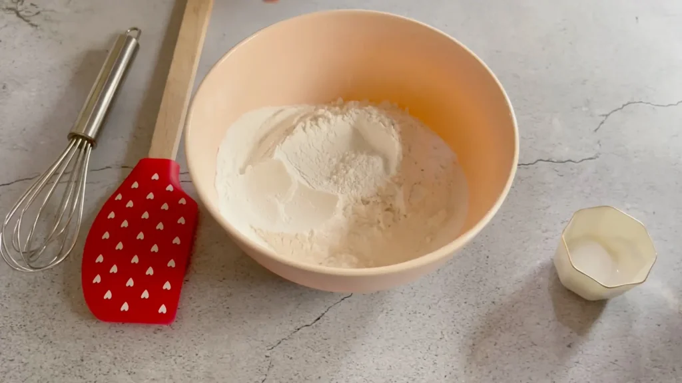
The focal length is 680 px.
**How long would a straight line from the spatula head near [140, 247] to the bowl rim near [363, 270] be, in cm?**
17.0 cm

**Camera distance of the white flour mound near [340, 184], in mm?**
472 mm

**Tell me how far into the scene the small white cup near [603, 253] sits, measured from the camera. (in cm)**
47.4 cm

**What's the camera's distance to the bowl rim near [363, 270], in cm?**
37.8 cm

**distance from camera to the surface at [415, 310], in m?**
0.456 m

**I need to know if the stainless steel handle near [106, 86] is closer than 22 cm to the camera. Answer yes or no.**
no

